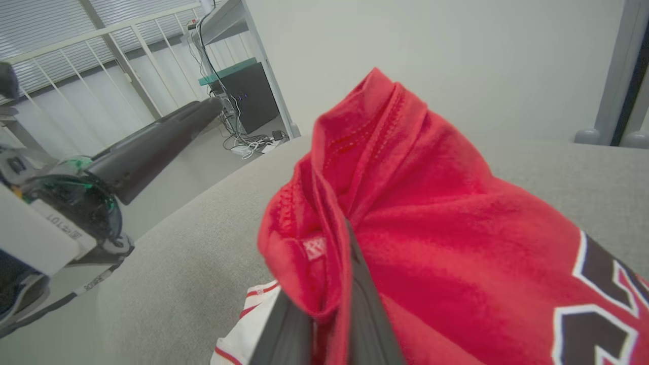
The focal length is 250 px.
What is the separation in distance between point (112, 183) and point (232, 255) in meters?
0.17

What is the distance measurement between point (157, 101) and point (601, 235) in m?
3.12

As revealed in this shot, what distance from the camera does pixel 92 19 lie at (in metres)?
2.08

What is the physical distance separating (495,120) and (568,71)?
0.16 meters

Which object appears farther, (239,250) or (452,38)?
(452,38)

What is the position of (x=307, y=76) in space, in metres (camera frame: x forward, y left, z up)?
(0.933, 0.059, 0.460)

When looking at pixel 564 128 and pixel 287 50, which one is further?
pixel 287 50

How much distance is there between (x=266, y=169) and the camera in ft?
1.55

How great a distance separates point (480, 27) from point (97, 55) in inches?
120.47

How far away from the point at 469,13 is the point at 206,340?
718 millimetres

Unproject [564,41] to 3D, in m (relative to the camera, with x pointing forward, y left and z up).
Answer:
(0.435, -0.446, 0.291)

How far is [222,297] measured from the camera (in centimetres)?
23.9

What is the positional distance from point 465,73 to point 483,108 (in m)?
0.09

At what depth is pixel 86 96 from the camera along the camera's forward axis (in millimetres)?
2162

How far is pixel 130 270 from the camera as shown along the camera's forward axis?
342 mm

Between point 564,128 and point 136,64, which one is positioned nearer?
point 564,128

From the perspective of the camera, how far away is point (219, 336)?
0.681 feet

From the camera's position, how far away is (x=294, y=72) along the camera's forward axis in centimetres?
96.2

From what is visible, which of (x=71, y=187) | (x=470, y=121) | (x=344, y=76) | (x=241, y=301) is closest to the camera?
(x=71, y=187)

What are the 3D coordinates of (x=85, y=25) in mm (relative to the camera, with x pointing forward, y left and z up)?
(2061, 2048, 1513)

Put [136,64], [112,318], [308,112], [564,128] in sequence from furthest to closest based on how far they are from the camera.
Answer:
[136,64], [308,112], [564,128], [112,318]

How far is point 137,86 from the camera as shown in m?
2.37

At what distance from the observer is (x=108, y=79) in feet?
7.36
